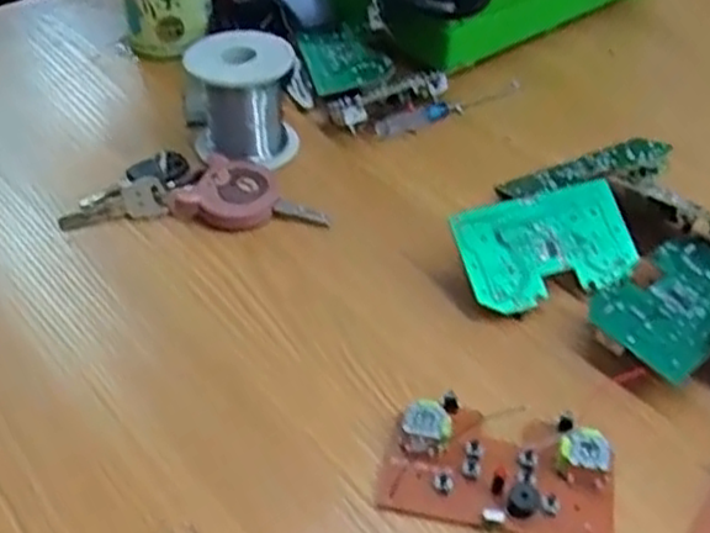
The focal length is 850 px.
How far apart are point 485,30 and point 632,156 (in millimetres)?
167

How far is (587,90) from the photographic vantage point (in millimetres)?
596

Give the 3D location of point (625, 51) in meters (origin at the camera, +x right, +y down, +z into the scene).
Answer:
(0.205, -0.163, 0.644)

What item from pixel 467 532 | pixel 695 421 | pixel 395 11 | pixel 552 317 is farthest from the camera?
pixel 395 11

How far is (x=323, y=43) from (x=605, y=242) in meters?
0.28

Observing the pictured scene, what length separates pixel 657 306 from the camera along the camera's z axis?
39.5 cm

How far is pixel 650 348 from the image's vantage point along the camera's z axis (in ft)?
1.24

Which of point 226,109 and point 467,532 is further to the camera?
point 226,109

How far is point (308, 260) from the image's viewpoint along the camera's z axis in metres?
0.46

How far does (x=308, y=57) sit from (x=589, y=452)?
0.37 metres

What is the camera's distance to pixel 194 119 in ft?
1.79

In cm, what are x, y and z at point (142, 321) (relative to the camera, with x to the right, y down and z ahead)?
(-10.7, 2.8, 42.9)

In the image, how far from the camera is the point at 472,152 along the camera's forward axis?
1.739 ft

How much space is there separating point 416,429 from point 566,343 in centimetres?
10.0

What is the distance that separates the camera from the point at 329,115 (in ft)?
1.81

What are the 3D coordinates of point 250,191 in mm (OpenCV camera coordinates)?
(-58, -41, 474)

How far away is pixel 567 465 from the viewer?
1.122 ft

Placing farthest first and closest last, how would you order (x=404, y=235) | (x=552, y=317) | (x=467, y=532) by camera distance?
(x=404, y=235), (x=552, y=317), (x=467, y=532)

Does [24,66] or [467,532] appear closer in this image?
[467,532]

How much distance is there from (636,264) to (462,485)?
0.16 metres

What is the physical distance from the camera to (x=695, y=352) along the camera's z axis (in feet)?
1.24

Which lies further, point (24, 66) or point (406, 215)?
point (24, 66)

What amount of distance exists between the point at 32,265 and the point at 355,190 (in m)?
0.18
